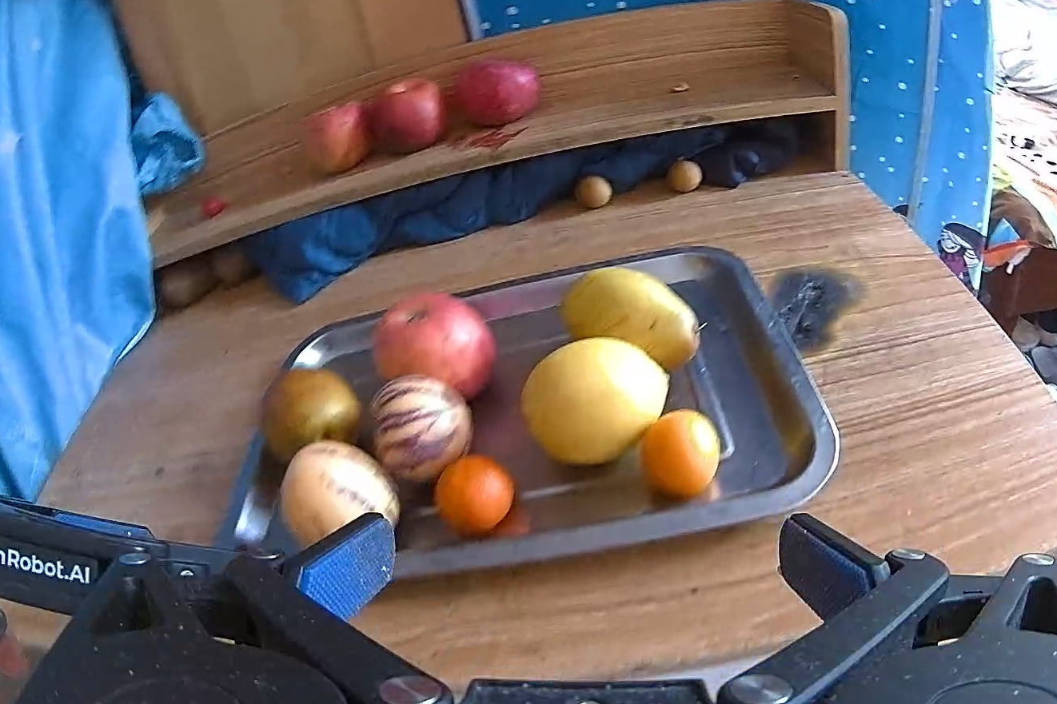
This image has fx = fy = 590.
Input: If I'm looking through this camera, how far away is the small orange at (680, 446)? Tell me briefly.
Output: The range from the camera to the small orange at (680, 446) is 9.3 in.
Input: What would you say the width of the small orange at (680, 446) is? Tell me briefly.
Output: To grasp the small orange at (680, 446), the gripper must open about 1.3 in.
